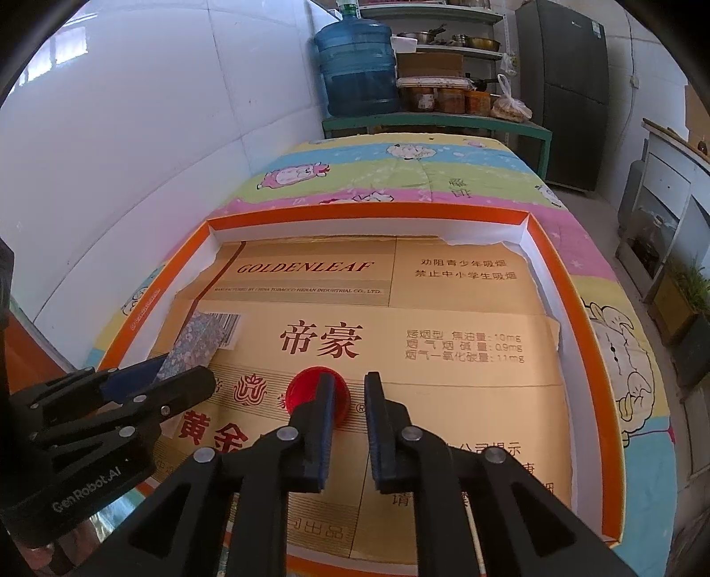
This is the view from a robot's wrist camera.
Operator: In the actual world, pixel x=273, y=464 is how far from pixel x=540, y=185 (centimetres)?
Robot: 43 cm
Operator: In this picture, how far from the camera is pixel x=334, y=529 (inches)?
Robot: 4 in
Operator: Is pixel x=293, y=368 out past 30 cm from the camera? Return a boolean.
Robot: false
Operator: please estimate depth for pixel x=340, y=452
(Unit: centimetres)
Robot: 11 cm
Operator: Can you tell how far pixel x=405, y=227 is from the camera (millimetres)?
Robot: 213 mm
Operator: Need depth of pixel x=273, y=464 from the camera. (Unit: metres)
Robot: 0.06 m
